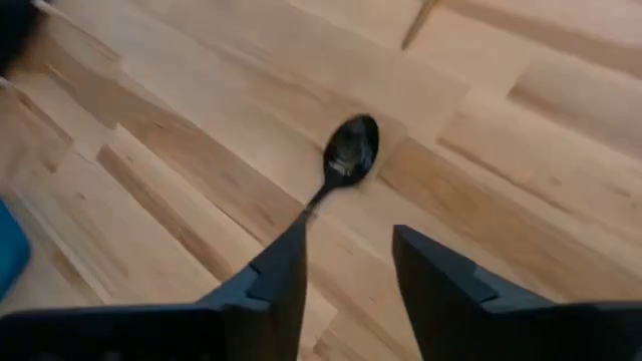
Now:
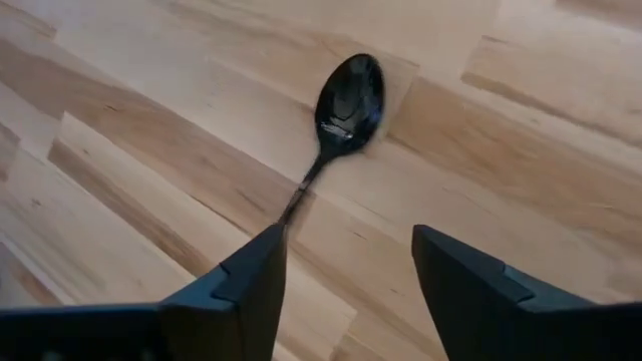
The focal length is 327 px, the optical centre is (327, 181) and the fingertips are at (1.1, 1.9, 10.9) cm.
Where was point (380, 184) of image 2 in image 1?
[368, 213]
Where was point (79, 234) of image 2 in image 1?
[114, 226]
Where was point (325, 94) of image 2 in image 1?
[335, 139]
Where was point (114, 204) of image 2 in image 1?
[148, 204]
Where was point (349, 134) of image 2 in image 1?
[348, 172]
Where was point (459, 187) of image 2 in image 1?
[428, 222]
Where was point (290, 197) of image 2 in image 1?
[297, 215]
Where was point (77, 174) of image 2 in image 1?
[120, 177]
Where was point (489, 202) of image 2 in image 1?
[449, 236]
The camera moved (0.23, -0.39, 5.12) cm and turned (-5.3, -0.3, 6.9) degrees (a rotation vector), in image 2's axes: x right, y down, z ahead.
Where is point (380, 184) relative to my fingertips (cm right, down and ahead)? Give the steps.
Match in image 1: (368, 213)
Lens distortion: small
Without the rotation = (368, 213) rotated by (5.3, 0.3, -6.9) degrees = (371, 177)
Shift in x = 371 − 380 = -9 px, too small to triangulate
Depth ≈ 17.5 cm
Right of the camera = (x − centre x) × depth ÷ focal length = (380 − 327) × 17.5 ÷ 327 = 2.8 cm
Down from the camera = (y − centre y) × depth ÷ focal length = (184 − 181) × 17.5 ÷ 327 = 0.2 cm
From the fingertips = (right, down, depth) − fingertips = (2.8, 0.2, 17.5) − (1.1, 1.9, 10.9) = (1.7, -1.7, 6.6) cm
Between the fingers? no
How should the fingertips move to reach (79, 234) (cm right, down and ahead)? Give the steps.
Match in image 1: (114, 226)
Lens distortion: small
Without the rotation = (114, 226) rotated by (5.3, 0.3, -6.9) degrees = (124, 220)
Shift in x = 124 − 79 = 45 px
Pixels from centre = 124 − 327 = -203 px
Depth = (focal length × move right − pixels from centre × move ahead) ÷ shift = (327 × 0.23 − (-203) × 5.12) ÷ 45 = (75.21 − (-1039.36)) ÷ 45 = 1114.57 ÷ 45 = 24.8 cm
Right of the camera ≈ -19.0 cm
Down from the camera ≈ 4.1 cm
From the fingertips = (right, down, depth) − fingertips = (-19.0, 4.1, 24.8) − (1.1, 1.9, 10.9) = (-20.1, 2.2, 13.9) cm
Between the fingers? no
